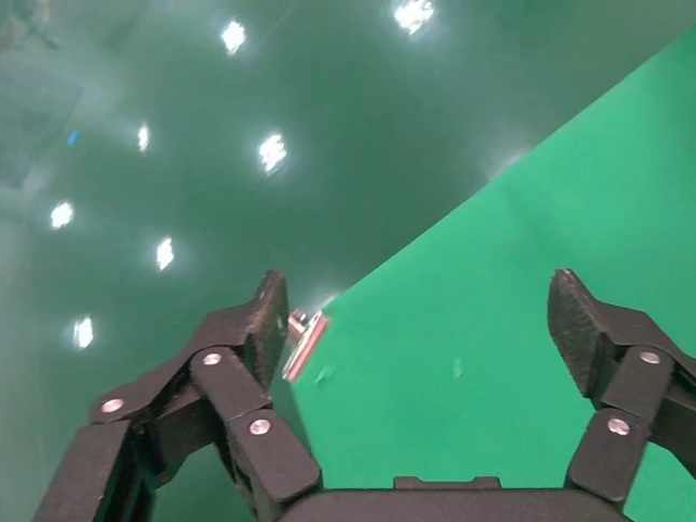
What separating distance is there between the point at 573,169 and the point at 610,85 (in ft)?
0.228

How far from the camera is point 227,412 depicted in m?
0.094

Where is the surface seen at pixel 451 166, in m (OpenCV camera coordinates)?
(0.086, -0.078, 0.377)

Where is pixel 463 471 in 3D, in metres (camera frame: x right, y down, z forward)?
(0.077, 0.138, 0.302)

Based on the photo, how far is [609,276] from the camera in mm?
276

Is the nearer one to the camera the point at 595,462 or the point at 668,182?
the point at 595,462

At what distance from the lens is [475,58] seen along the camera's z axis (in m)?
0.386

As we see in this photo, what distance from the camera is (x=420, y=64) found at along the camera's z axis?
0.419m

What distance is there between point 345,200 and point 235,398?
0.354 metres

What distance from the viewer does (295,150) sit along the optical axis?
0.495 meters

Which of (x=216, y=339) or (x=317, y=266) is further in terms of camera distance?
(x=317, y=266)

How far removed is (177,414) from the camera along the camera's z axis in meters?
0.104

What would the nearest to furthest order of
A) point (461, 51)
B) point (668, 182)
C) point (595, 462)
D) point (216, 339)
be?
1. point (595, 462)
2. point (216, 339)
3. point (668, 182)
4. point (461, 51)

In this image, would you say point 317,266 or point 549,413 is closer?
point 549,413

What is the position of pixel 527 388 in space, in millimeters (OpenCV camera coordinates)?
(115, 81, 288)

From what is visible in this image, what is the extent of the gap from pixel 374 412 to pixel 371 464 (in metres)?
0.036

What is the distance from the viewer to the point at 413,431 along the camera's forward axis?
1.068ft

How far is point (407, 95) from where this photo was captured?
1.382 ft

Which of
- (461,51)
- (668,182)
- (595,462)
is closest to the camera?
(595,462)

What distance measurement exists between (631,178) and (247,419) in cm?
29.1

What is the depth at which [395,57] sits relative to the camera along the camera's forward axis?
439 millimetres

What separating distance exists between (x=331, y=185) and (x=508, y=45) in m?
0.197
